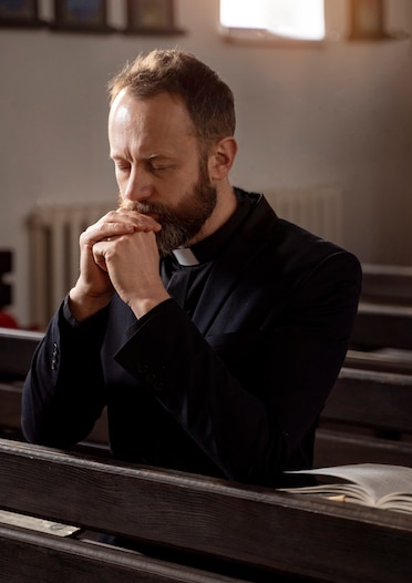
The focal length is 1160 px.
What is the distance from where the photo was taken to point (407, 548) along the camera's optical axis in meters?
1.44

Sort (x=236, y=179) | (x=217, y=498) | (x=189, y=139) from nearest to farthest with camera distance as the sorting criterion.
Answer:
(x=217, y=498), (x=189, y=139), (x=236, y=179)

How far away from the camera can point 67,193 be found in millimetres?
6573

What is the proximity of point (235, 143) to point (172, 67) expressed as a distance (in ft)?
0.58

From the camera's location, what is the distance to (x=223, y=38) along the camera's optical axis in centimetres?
743

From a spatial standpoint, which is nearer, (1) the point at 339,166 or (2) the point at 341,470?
(2) the point at 341,470

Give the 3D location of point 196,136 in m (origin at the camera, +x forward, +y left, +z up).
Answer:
(1.99, 0.02, 0.27)

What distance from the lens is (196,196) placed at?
1997 millimetres

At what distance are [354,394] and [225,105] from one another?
3.00 feet

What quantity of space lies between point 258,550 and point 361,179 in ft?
23.9

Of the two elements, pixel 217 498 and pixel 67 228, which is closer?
pixel 217 498

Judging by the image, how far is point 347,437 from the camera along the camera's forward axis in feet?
9.25

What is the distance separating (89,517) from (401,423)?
104 cm

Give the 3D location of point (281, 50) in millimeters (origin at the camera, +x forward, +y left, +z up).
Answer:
(7900, -516, 1638)

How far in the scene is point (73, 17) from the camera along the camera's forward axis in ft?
21.1

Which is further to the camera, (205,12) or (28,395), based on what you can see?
(205,12)

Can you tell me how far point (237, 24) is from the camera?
760 centimetres

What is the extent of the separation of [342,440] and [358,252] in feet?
19.8

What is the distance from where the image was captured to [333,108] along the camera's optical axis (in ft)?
27.5

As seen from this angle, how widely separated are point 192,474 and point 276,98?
21.1 feet

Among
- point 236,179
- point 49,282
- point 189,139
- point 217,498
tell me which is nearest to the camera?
point 217,498

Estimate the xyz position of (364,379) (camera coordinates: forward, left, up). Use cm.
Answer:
(267, -37, -20)

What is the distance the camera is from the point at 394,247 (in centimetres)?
906
